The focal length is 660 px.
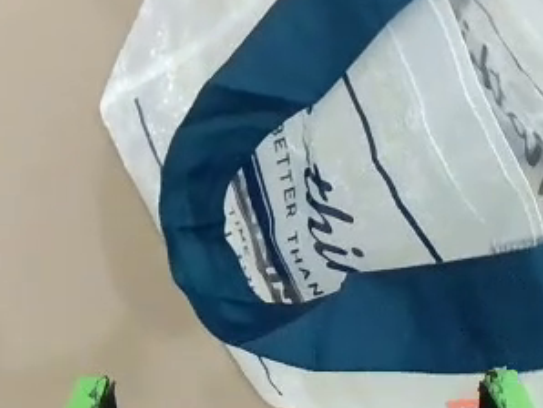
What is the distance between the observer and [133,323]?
42.5 centimetres

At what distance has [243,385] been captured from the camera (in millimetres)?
438

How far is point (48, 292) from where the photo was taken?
411 mm

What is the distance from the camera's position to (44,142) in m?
0.425

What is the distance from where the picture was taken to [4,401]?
390 mm

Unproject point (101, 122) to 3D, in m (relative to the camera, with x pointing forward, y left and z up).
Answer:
(0.440, 0.117, 0.056)

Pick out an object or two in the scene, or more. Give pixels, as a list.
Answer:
- bag (460, 152)

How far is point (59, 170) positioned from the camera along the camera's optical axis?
42.6cm

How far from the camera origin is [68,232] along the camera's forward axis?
42.1 cm

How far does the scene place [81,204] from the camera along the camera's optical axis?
42.6cm
